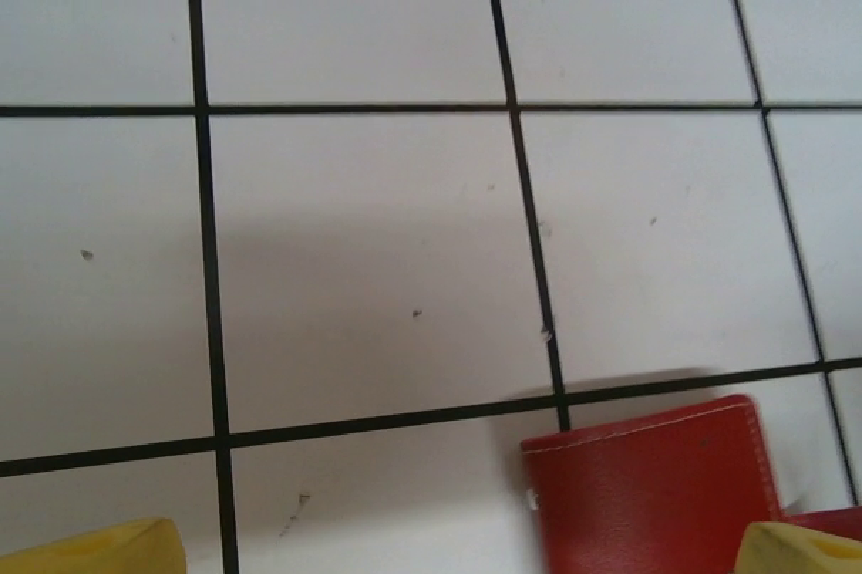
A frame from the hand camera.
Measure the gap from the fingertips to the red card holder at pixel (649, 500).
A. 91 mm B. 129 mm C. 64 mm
A
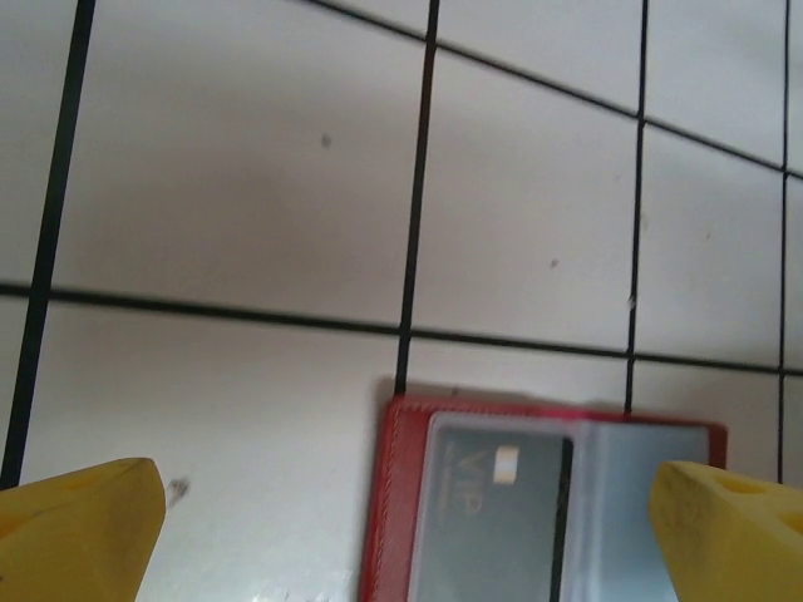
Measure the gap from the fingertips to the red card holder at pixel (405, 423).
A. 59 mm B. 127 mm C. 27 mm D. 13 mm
A
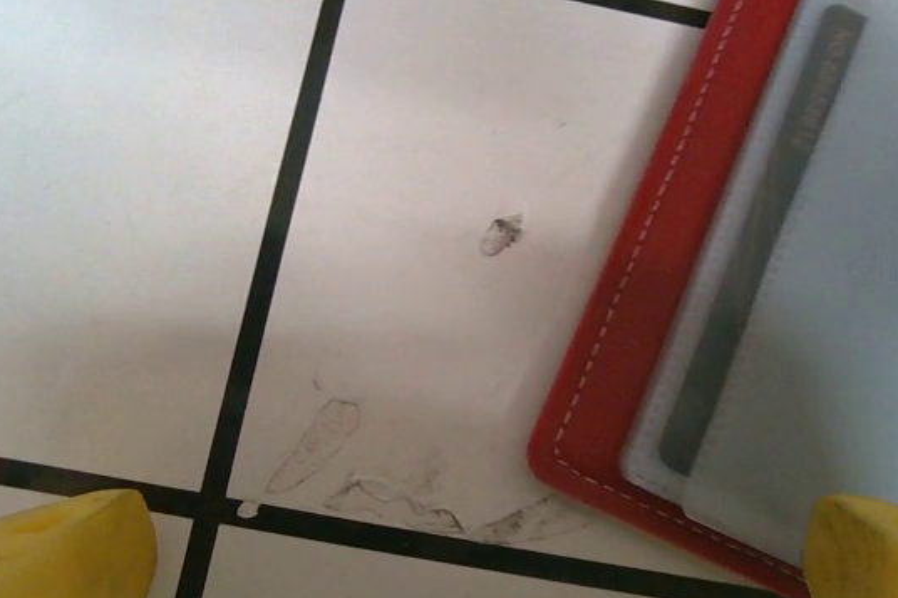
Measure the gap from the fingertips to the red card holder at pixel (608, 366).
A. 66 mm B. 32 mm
B
